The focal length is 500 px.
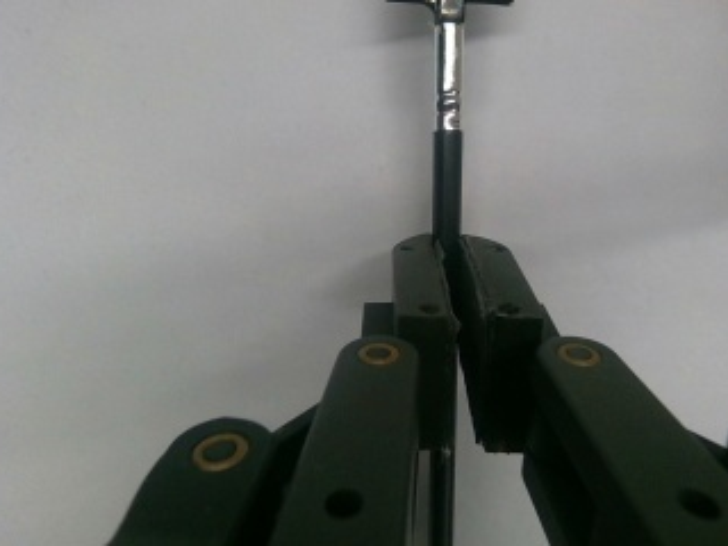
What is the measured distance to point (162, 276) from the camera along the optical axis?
0.12 m

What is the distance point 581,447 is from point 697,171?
87 mm

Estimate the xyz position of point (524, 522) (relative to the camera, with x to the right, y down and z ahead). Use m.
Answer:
(0.042, 0.065, 0.125)

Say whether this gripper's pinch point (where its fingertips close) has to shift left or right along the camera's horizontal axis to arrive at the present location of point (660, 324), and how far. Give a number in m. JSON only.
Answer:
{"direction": "right", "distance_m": 0.056}

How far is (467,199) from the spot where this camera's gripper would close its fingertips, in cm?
2.1

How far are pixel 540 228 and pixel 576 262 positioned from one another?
0.01 m

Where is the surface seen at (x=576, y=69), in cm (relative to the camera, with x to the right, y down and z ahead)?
(4.9, -4.7, 11.0)

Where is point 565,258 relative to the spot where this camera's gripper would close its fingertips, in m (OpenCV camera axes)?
(0.031, -0.006, 0.005)

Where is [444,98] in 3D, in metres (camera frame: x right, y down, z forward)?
(0.015, -0.032, 0.090)

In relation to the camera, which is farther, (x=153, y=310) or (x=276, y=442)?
(x=153, y=310)

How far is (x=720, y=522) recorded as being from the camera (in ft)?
0.15

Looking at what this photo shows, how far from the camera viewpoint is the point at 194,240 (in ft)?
0.39

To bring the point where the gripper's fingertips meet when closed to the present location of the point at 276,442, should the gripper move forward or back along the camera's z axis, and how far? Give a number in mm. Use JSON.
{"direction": "back", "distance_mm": 45}

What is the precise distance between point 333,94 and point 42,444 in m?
0.11

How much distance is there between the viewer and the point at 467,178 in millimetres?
115

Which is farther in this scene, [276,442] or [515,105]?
[515,105]

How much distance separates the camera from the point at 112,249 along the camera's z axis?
0.396 ft

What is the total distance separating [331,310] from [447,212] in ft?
0.13

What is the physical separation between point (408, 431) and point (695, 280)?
96 millimetres

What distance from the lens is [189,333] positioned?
4.82 inches

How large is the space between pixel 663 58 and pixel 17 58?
14.7cm

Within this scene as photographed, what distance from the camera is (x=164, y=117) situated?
11.6cm

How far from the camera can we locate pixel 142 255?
121mm

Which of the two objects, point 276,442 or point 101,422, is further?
point 101,422

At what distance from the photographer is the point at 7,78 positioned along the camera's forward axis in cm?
11.7
